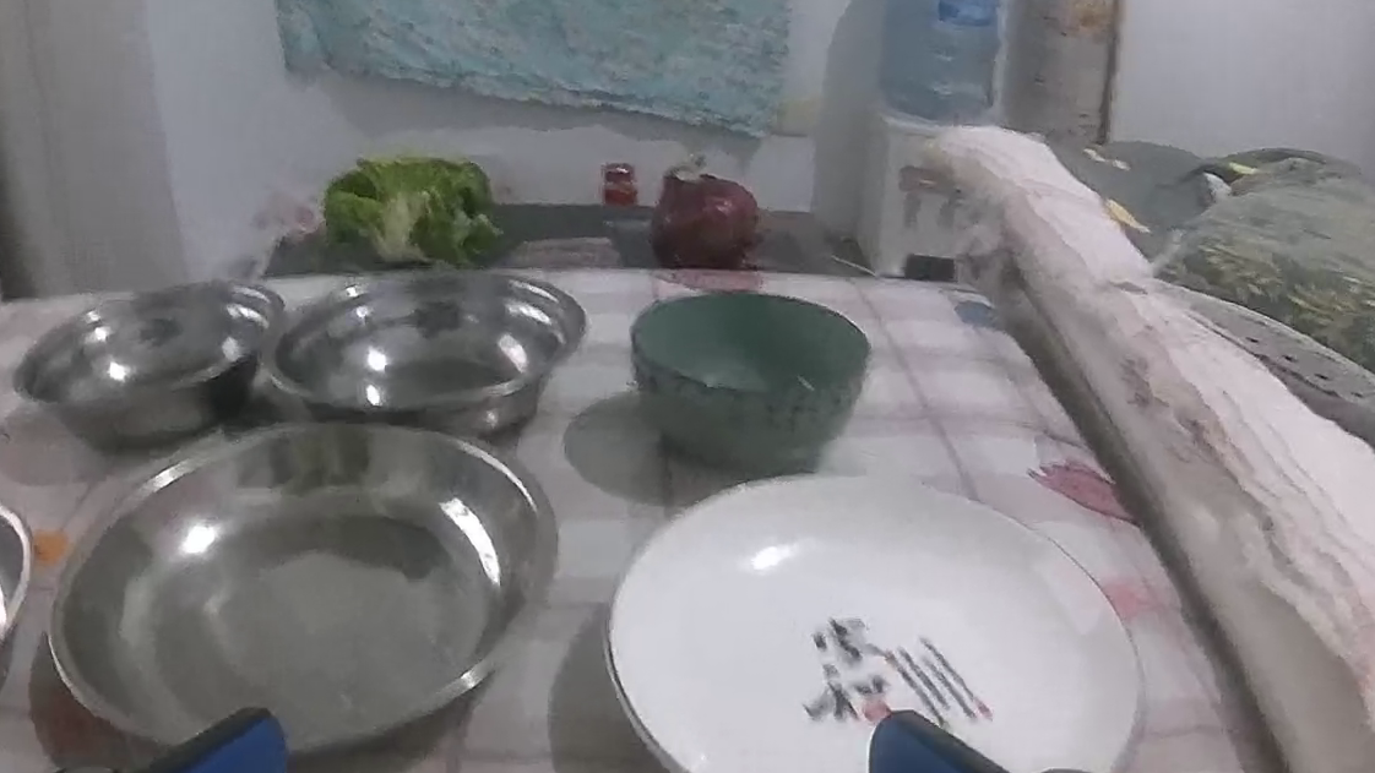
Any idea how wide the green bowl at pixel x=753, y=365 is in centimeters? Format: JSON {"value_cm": 10.1}
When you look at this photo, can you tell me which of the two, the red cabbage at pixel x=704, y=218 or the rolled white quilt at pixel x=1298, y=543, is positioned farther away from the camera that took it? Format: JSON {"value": "red cabbage"}
